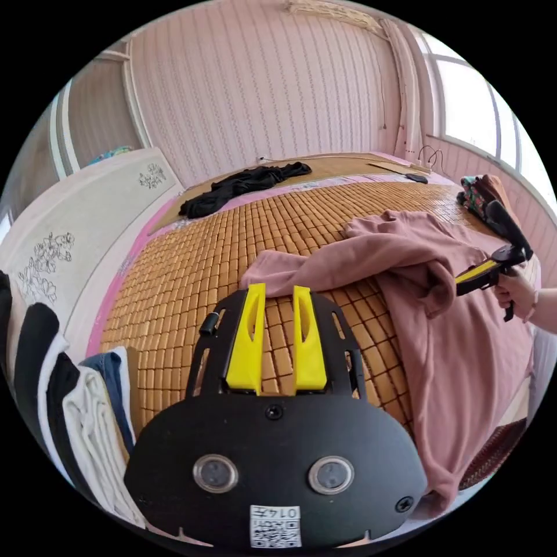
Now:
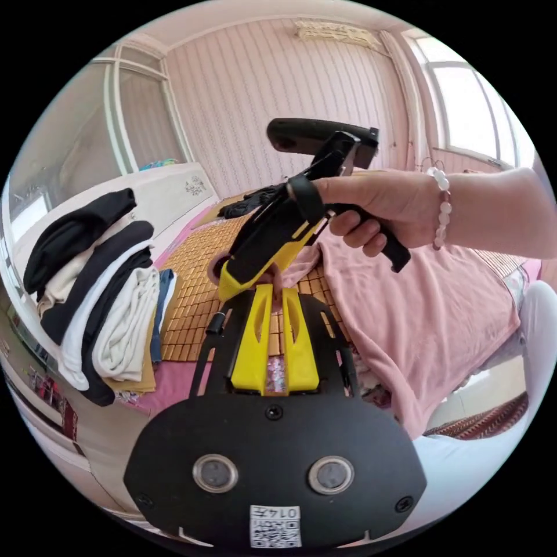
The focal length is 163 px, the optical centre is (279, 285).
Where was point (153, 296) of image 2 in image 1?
[106, 416]
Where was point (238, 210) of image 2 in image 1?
[205, 206]
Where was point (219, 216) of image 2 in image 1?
[180, 214]
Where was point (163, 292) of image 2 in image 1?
[116, 393]
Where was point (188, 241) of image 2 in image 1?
[142, 258]
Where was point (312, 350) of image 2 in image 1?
moved
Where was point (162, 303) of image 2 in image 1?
[121, 408]
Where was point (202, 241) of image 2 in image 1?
[159, 261]
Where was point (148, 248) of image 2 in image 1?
[64, 350]
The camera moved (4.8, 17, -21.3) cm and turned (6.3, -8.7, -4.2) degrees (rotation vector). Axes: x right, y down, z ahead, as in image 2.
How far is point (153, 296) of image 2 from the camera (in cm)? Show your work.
Match in image 1: (106, 416)
Lens distortion: too large to triangulate
Estimated depth ≈ 33.8 cm
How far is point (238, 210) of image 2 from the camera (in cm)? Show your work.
Match in image 1: (205, 206)
Lens distortion: too large to triangulate
Estimated depth ≈ 95.4 cm
